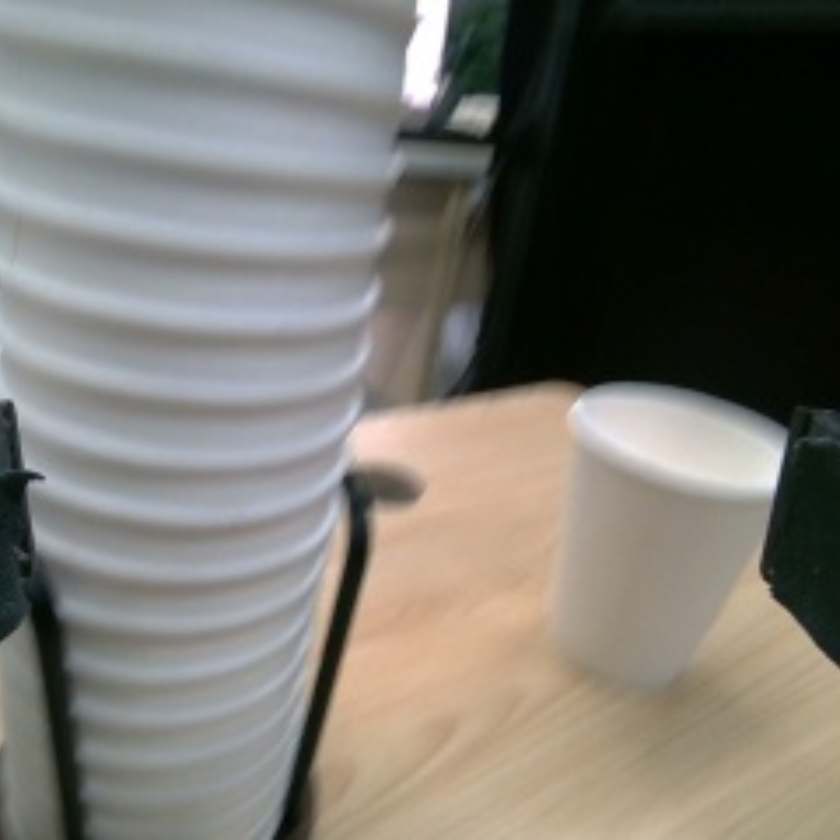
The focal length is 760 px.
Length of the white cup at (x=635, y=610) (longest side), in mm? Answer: 129 mm
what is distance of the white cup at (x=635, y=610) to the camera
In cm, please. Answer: 30.5 cm
